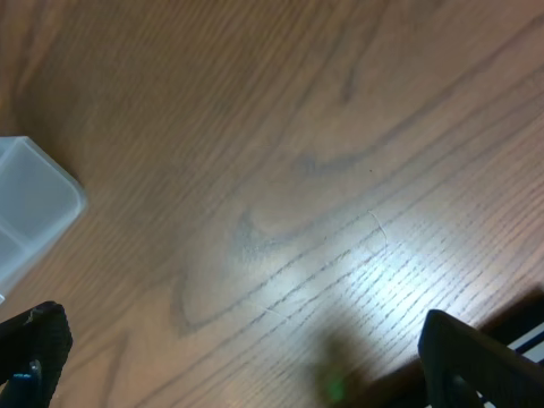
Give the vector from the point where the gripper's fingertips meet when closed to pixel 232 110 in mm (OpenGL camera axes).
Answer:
(-18, 98, -155)

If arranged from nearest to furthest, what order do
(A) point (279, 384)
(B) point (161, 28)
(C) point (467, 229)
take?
(B) point (161, 28) < (C) point (467, 229) < (A) point (279, 384)

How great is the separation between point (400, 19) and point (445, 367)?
0.21 m

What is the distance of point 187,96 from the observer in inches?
9.73

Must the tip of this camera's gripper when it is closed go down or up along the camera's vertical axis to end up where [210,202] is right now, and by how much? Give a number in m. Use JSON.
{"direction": "up", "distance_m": 0.036}

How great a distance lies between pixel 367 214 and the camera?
0.890 ft

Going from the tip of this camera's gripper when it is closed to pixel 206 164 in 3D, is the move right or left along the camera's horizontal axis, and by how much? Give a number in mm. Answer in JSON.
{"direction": "left", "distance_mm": 38}

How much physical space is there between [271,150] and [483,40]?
14.5 cm

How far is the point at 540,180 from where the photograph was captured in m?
0.26

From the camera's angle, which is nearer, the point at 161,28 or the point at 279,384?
the point at 161,28

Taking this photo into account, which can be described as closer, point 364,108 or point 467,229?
point 364,108

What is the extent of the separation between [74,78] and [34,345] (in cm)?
22.2

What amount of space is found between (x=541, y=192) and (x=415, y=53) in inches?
5.05

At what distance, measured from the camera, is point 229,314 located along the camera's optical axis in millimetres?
302

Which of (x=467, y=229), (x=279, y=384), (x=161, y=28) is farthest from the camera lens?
(x=279, y=384)

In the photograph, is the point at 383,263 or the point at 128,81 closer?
the point at 128,81

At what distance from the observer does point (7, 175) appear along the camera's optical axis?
0.867 feet

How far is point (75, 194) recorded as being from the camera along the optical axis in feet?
0.88

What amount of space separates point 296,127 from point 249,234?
0.281 feet

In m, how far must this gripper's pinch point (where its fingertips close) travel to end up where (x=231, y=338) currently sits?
0.23

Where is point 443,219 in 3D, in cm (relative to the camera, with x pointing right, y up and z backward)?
(12.1, -1.1, -27.1)

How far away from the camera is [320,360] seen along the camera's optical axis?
0.31 metres

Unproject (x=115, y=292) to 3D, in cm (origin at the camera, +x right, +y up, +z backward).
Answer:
(-13.2, -7.5, -29.8)

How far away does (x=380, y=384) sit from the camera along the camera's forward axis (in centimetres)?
31.9

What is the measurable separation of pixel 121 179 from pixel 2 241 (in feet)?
0.40

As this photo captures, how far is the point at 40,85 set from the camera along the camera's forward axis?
0.25 m

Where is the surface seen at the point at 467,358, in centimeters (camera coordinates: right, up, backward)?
(4.0, -3.2, -7.9)
